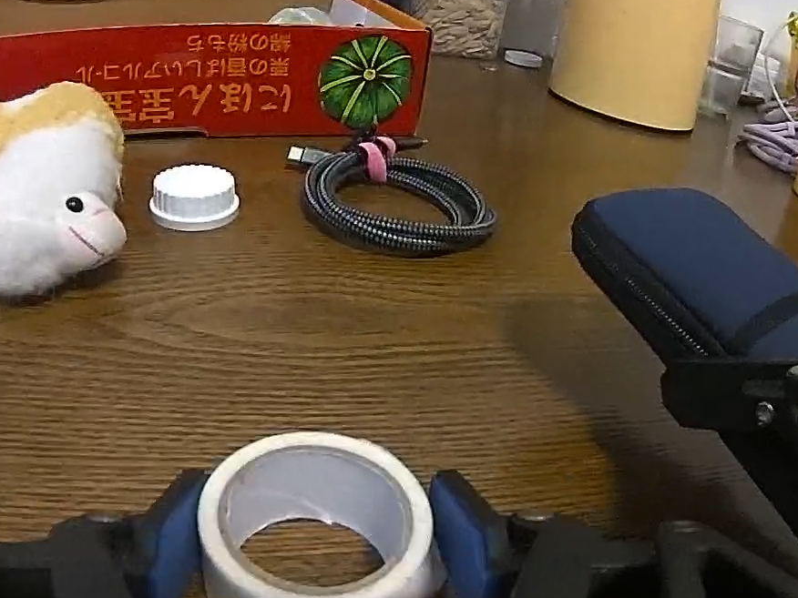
To retreat from the white ribbed bottle cap seen at (193, 199), should a gripper at the image's centre head right or left in the picture? Answer: Right
Which side of centre, right or left, is the only one the white ribbed bottle cap seen at (193, 199) is present in? Answer: Left
Is the open red cardboard box seen at (163, 81) neither left of the centre nor in the exact middle of the photo? Answer: No
